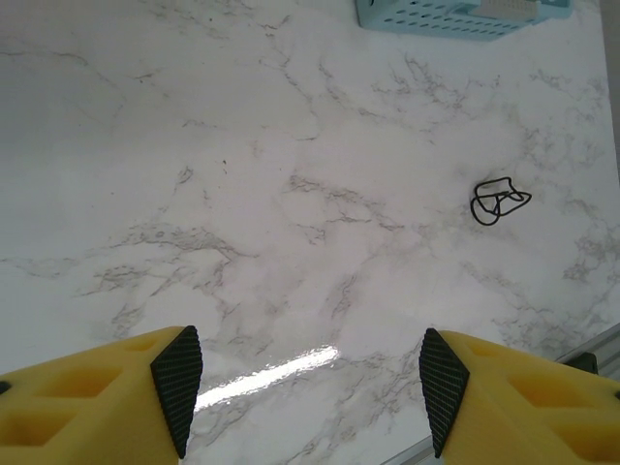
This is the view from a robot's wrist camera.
Input: Please give distance of the marble table at (291, 194) from the small black coil at (499, 199). Use inches.
Output: 10.4 in.
Input: which is nearer, the small black coil at (499, 199) or the marble table at (291, 194)
Output: The marble table.
Input: What depth does the camera see point (445, 219) at? Use inches.
Output: 15.2 in.
Input: how far point (588, 309) from point (92, 139)
Use inches.
Output: 24.4 in.
Input: Give me the depth of point (588, 309). Use inches.
Output: 20.4 in.
Input: Work out whether point (496, 21) or point (285, 254) is the more distant one.
Output: Point (496, 21).
Input: Which is nearer to the camera, would you say: point (579, 313) or point (24, 245)?
Output: Point (24, 245).
